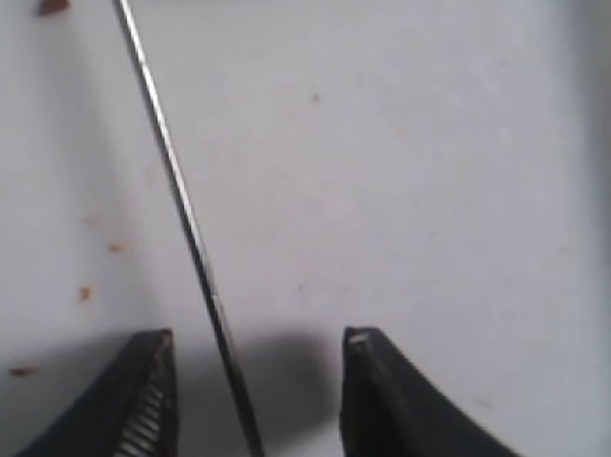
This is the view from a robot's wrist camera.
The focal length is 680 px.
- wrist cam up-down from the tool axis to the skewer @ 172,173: 35 mm up
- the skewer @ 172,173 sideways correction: 15 mm to the left
